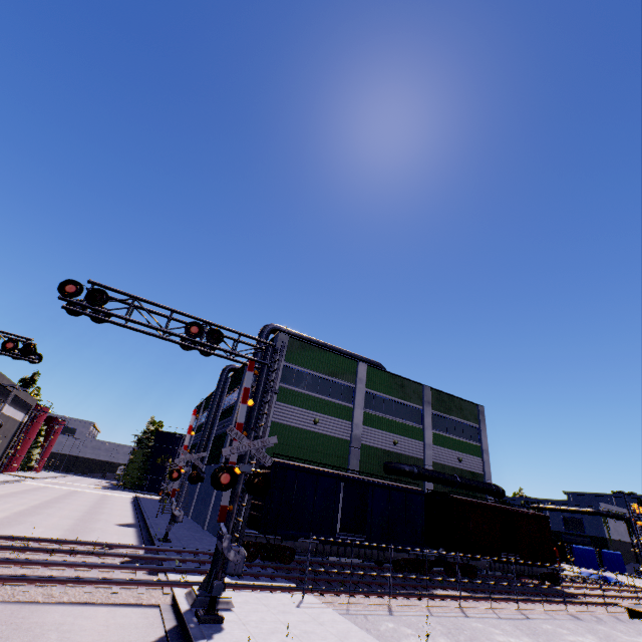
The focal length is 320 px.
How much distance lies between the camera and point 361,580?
53.2 ft

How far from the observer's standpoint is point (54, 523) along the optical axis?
2036cm

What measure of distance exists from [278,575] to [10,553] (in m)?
10.3

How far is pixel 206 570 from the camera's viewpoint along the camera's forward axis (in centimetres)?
1338

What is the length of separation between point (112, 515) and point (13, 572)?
2116 centimetres

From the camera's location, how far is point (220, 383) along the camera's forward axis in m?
37.1

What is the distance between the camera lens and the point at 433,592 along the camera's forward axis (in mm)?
17094

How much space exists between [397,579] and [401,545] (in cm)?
169

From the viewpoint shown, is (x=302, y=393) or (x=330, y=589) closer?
(x=330, y=589)

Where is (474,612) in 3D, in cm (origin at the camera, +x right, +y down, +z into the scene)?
(713, 1349, 1486)

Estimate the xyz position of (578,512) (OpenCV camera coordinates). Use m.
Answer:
(50.77, 37.71, 63.34)

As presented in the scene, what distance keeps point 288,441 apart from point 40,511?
63.1 ft

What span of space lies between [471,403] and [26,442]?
78.9 m

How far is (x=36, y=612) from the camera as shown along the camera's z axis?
8406 millimetres

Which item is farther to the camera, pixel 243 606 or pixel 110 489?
pixel 110 489

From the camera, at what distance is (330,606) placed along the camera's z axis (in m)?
12.3

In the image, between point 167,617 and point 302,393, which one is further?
point 302,393

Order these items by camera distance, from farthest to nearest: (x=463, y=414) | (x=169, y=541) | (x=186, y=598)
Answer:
(x=463, y=414)
(x=169, y=541)
(x=186, y=598)

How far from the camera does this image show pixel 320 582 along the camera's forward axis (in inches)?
592

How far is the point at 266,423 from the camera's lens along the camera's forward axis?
1273 centimetres

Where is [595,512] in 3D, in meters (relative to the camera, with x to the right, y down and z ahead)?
(52.27, 36.41, 61.16)

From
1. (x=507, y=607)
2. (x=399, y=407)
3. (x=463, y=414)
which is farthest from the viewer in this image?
(x=463, y=414)

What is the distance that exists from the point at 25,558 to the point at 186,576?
17.9 feet
